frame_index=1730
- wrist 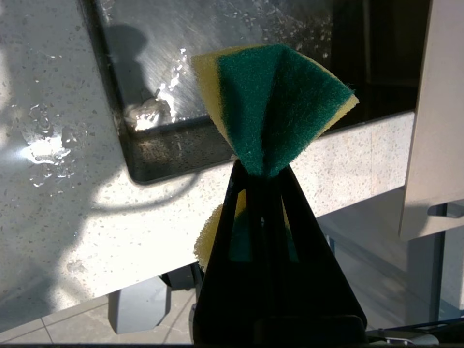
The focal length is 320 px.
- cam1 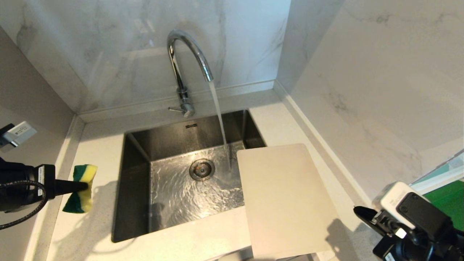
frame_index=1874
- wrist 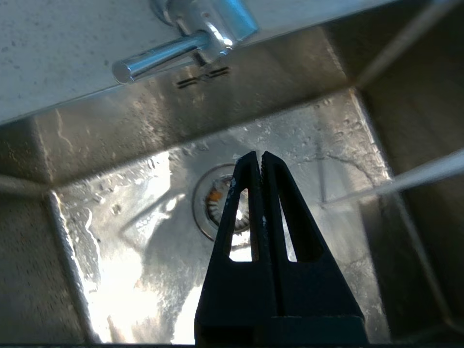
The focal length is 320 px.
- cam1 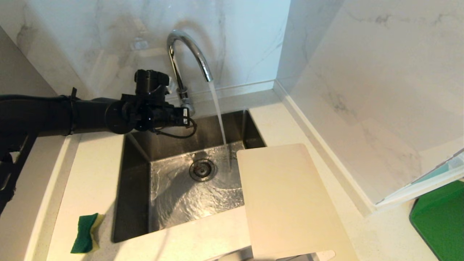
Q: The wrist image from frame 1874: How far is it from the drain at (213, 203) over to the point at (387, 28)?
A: They're about 12.3 in apart.
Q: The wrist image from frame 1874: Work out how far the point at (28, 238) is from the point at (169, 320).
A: It comes to 8.5 in.
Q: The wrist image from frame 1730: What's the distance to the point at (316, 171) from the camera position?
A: 14.7 in or so.
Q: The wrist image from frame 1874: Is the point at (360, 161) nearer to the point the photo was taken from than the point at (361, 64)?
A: No
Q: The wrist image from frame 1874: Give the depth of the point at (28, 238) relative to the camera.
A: About 15.5 in from the camera.
